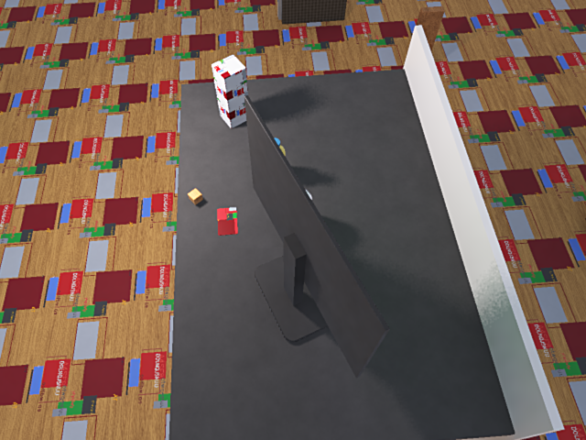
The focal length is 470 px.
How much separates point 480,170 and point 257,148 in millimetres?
1631

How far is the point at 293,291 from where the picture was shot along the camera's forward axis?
1101 mm

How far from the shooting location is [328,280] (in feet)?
2.903

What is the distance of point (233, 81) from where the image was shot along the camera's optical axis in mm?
1331

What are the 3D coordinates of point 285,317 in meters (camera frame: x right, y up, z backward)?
(-0.020, -0.241, -1.165)

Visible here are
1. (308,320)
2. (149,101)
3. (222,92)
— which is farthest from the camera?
(149,101)

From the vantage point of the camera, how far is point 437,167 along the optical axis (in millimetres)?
1395

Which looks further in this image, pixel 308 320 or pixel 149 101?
pixel 149 101

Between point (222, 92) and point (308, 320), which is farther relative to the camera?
point (222, 92)

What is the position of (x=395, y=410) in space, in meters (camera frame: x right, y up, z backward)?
(0.229, -0.427, -1.073)

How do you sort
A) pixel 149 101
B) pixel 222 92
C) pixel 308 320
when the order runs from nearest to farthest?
pixel 308 320 → pixel 222 92 → pixel 149 101

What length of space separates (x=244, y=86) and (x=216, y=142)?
7.60 inches

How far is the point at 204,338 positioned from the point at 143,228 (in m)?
1.104

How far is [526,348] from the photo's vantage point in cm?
98.6

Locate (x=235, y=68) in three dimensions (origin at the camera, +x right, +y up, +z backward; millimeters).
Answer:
(-162, 426, -1321)

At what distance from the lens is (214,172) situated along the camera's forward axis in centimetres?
139.5

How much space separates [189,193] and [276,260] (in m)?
0.318

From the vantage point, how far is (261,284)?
1208mm

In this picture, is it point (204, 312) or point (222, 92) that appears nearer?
point (204, 312)

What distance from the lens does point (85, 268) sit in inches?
79.18

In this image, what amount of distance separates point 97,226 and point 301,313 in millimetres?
1328

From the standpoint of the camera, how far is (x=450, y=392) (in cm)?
109.5

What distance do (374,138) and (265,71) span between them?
1.362 meters
